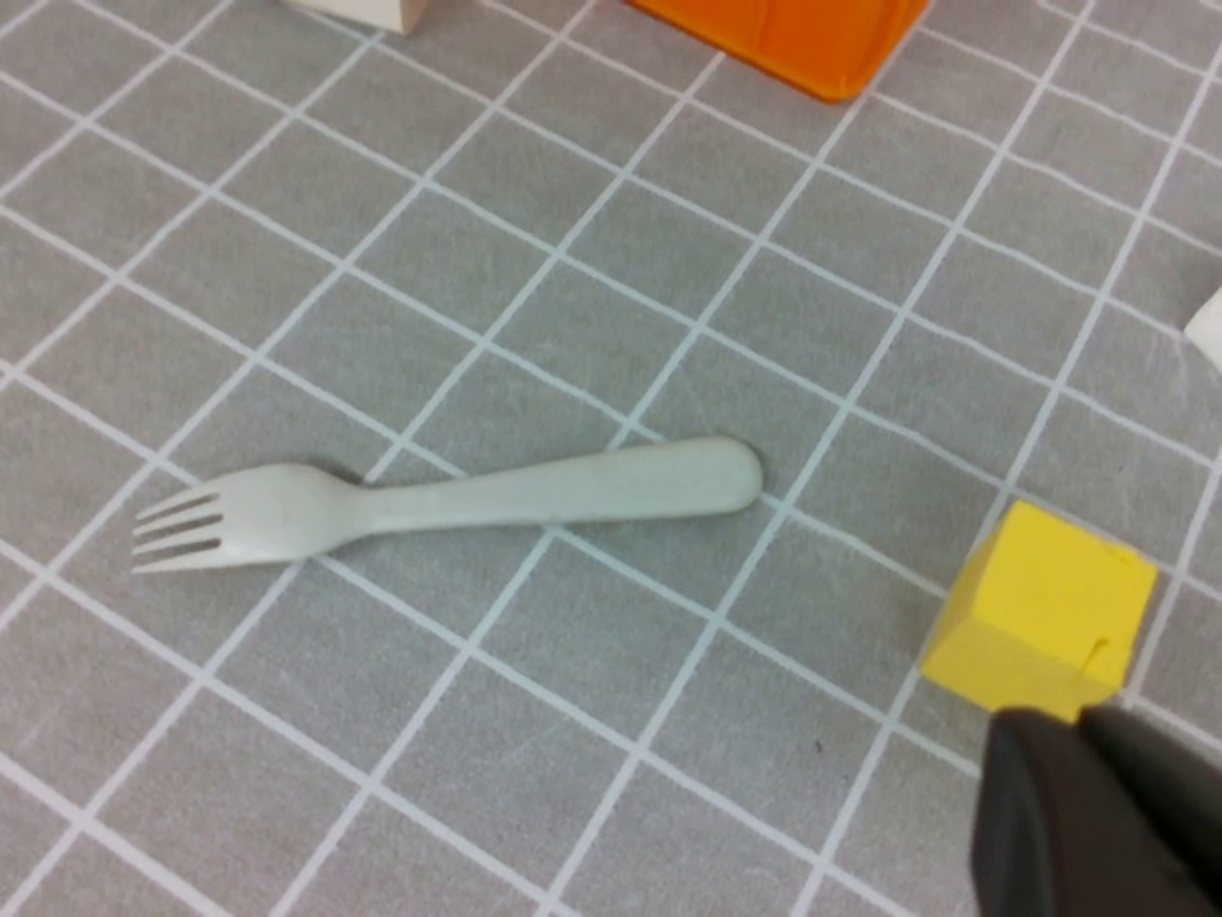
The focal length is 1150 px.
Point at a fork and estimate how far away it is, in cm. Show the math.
Location: (273, 514)
Endpoints: (138, 525), (760, 471)
Apparent size = √((760 - 138)² + (525 - 471)²) = 624 px
Real size ≈ 15.5 cm
Distance = focal length × real size / apparent size = 1150 × 15.5 / 624 = 28.6 cm
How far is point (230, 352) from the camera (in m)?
0.311
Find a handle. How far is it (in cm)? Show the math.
Location: (707, 476)
Endpoints: (369, 513), (760, 470)
Apparent size = √((760 - 369)² + (513 - 470)²) = 393 px
Real size ≈ 10.0 cm
Distance = focal length × real size / apparent size = 1150 × 10.0 / 393 = 29.3 cm
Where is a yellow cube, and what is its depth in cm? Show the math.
Location: (1041, 612)
Endpoints: (955, 584), (1128, 659)
Apparent size = √((1128 - 955)² + (659 - 584)²) = 189 px
Real size ≈ 4.1 cm
Distance = focal length × real size / apparent size = 1150 × 4.1 / 189 = 24.9 cm
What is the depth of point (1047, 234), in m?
0.357
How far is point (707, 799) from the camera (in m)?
0.265
